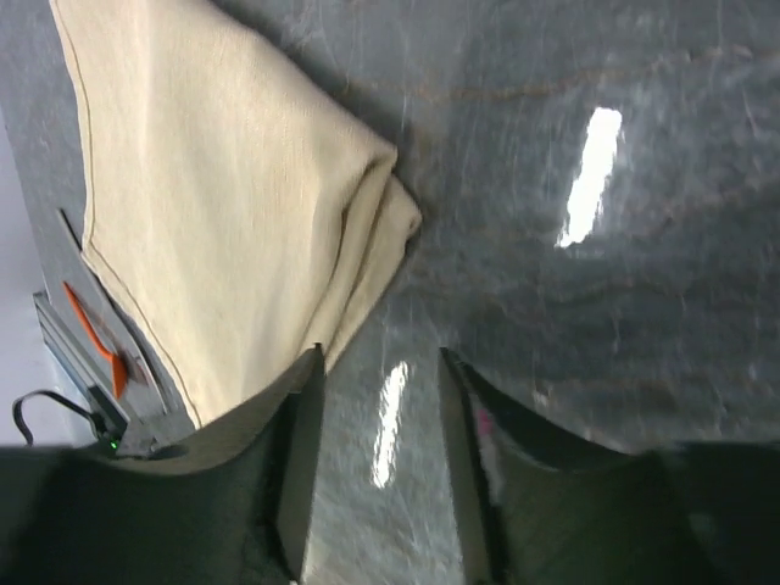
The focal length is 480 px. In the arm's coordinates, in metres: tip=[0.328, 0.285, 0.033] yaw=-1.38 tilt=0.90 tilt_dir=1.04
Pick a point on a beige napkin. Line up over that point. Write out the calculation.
Beige napkin: pixel (250, 222)
Where the gripper would land: (421, 340)
Gap right in the picture ≈ -0.087 m
Gap up in the picture ≈ 0.032 m
Picture right, in the arm's axes = (cos(yaw), sin(yaw)) = (cos(-1.38), sin(-1.38)) = (0.190, -0.982)
Picture up, in the arm's axes = (-sin(yaw), cos(yaw)) = (0.982, 0.190)
Move = gap right · picture right + gap up · picture up = -0.087 · (0.190, -0.982) + 0.032 · (0.982, 0.190) = (0.015, 0.092) m
Goal = tip + move = (0.328, 0.285) + (0.015, 0.092) = (0.343, 0.377) m
Distance to move = √(0.015² + 0.092²) = 0.093 m
Lined up to begin with (within 0.02 m)? 0.093 ≥ 0.02, so no
